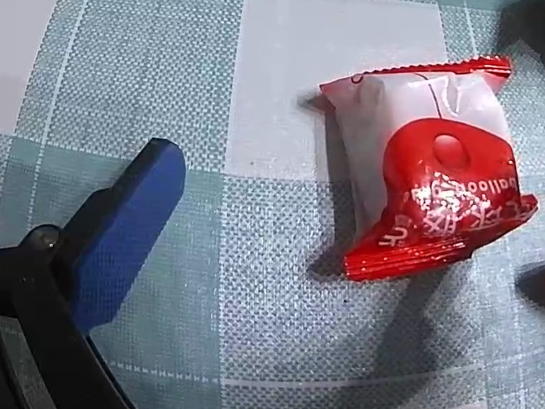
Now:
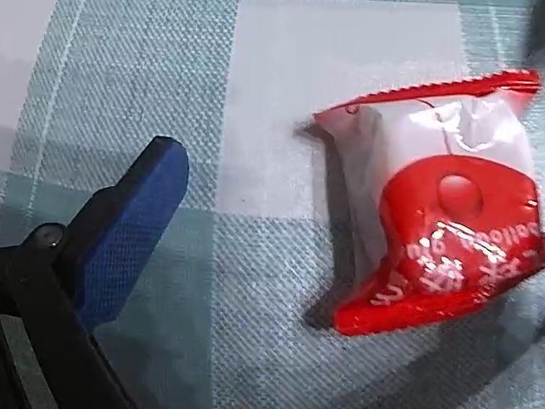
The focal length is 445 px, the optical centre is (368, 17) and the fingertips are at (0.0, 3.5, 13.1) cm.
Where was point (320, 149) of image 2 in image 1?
[321, 120]
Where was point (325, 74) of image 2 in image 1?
[325, 55]
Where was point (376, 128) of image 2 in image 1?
[378, 94]
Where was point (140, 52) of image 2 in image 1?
[152, 28]
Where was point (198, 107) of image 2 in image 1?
[209, 79]
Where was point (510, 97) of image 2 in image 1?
[487, 77]
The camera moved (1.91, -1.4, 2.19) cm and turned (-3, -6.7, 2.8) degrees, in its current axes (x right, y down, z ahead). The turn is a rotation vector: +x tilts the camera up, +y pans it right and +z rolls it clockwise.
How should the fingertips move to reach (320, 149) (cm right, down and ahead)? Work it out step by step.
Same point in image 1: (321, 120)
Lens distortion: small
Without the rotation = (321, 120) rotated by (3, 6.7, -2.8) degrees = (378, 96)
Shift in x = 378 - 320 = 58 px
Pixels from centre = 378 - 368 = 10 px
Depth = (focal length * move right - pixels from centre * move ahead) / shift = (445 * 1.91 - 10 * 2.19) / 58 = (849.95 - 21.9) / 58 = 828.05 / 58 = 14.3 cm
Right of the camera: about -1.6 cm
Down from the camera: about 4.4 cm
From the fingertips = (right, down, depth) - fingertips = (-1.6, 4.4, 14.3) - (0.0, 3.5, 13.1) = (-1.6, 0.9, 1.2) cm
If I closed now, would that point be between the fingertips? maybe
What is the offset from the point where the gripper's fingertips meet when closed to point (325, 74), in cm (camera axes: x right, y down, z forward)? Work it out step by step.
Same point in image 1: (325, 55)
Lens distortion: small
Without the rotation = (325, 55) rotated by (3, 6.7, -2.8) degrees = (379, 32)
Shift in x = 379 - 325 = 54 px
Pixels from centre = 379 - 368 = 11 px
Depth = (focal length * move right - pixels from centre * move ahead) / shift = (445 * 1.91 - 11 * 2.19) / 54 = (849.95 - 24.09) / 54 = 825.86 / 54 = 15.3 cm
Right of the camera = (x - centre x) * depth / focal length = (325 - 368) * 15.3 / 445 = -1.5 cm
Down from the camera = (y - centre y) * depth / focal length = (74 - 17) * 15.3 / 445 = 2.0 cm
From the fingertips = (right, down, depth) - fingertips = (-1.5, 2.0, 15.3) - (0.0, 3.5, 13.1) = (-1.5, -1.5, 2.2) cm
If I closed now, would that point be between the fingertips? no
